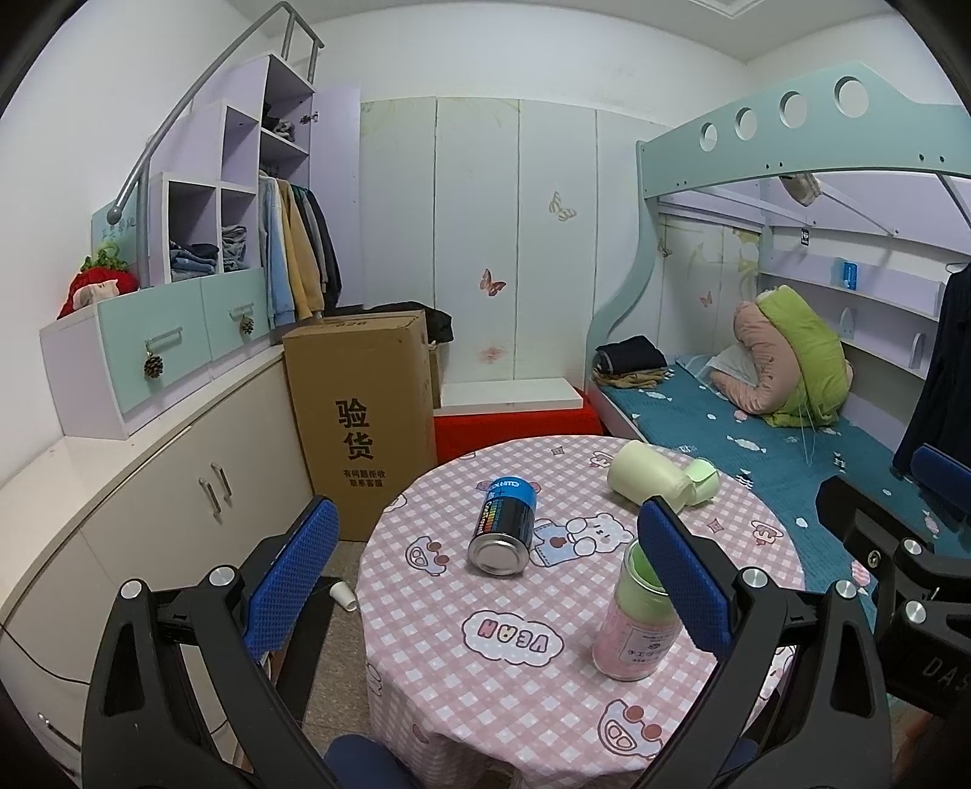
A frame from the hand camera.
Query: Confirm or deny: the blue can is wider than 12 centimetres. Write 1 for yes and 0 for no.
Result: 0
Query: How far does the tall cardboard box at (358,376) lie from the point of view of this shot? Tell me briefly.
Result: Its depth is about 112.9 centimetres.
